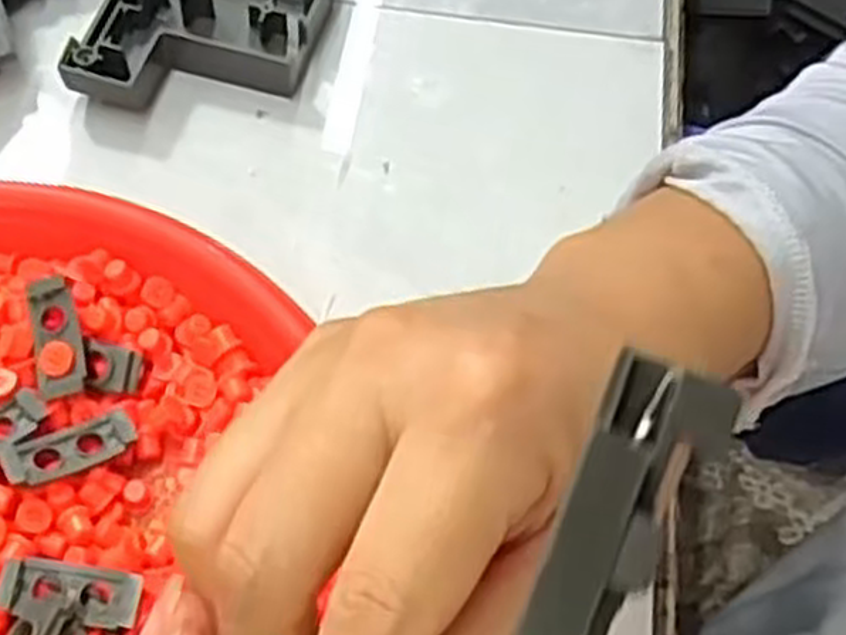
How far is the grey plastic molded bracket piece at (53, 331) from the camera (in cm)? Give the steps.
Edge pixels: (50, 276), (64, 397)
Real size ≈ 3.4 cm
Apparent size = sqrt((64 - 50)^2 + (397 - 276)^2) = 122 px
Focal length ≈ 1080 px
Depth = focal length * real size / apparent size = 1080 * 3.4 / 122 = 30.1 cm
